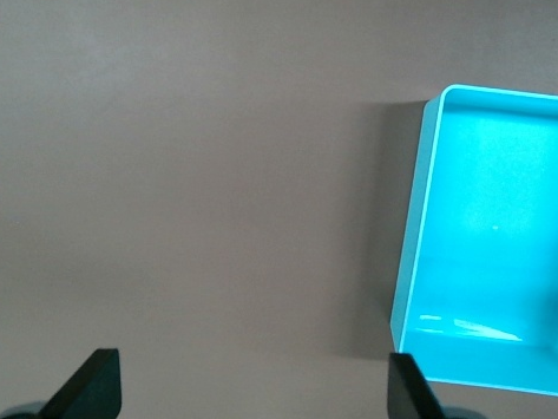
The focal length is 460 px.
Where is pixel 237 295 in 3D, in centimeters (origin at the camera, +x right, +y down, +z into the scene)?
(-5.5, 11.4, 61.4)

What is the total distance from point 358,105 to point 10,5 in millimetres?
447

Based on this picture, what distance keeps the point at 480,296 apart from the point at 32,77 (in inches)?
25.21

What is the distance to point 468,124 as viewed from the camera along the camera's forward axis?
55.1cm

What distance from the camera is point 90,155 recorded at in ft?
1.929

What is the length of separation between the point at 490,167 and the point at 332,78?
0.226 m

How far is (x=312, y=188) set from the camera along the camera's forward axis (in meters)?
0.579

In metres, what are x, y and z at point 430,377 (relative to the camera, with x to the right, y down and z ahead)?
(0.172, 0.191, 0.521)

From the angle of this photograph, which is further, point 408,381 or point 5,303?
point 5,303

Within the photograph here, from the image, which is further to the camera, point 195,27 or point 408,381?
point 195,27

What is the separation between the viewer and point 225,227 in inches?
23.46

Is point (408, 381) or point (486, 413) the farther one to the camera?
point (486, 413)

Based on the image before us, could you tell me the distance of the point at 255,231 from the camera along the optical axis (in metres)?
0.595

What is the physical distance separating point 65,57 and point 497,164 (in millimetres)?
555

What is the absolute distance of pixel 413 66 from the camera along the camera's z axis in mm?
543

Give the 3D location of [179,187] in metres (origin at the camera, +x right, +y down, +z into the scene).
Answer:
(-0.127, -0.029, 0.589)

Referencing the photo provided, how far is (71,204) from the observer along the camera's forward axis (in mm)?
603

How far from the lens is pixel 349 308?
0.608 metres

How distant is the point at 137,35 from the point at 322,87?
9.30 inches

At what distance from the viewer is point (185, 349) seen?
63.4 centimetres

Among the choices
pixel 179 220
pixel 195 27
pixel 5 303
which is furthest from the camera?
pixel 5 303

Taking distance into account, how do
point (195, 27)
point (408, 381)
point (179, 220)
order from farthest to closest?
1. point (179, 220)
2. point (195, 27)
3. point (408, 381)

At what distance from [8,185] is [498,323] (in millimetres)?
671
